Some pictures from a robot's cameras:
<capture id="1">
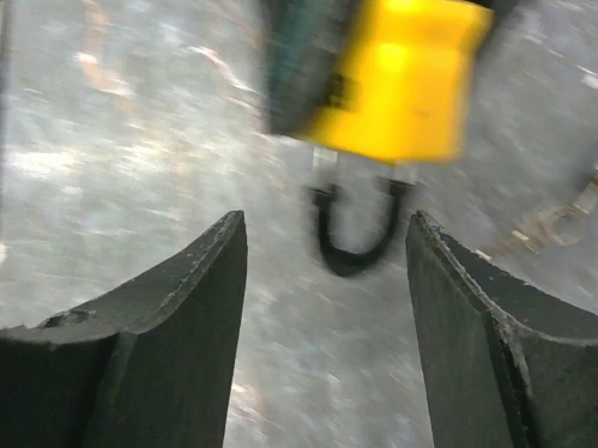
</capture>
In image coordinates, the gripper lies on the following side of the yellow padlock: left.
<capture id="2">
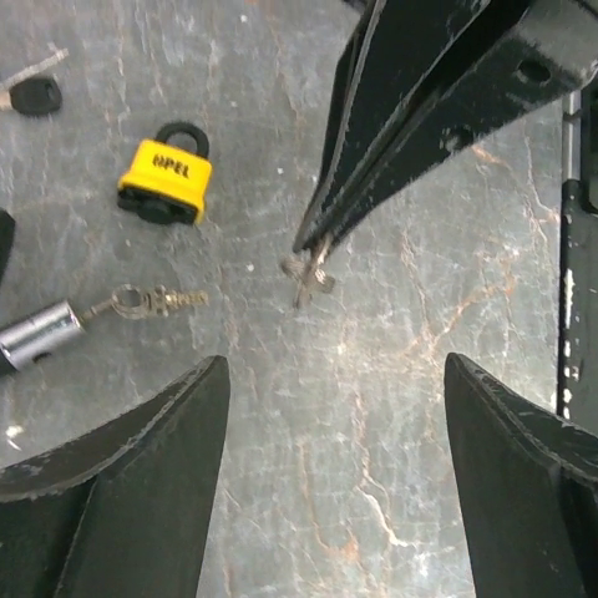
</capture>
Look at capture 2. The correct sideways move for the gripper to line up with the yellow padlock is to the left.
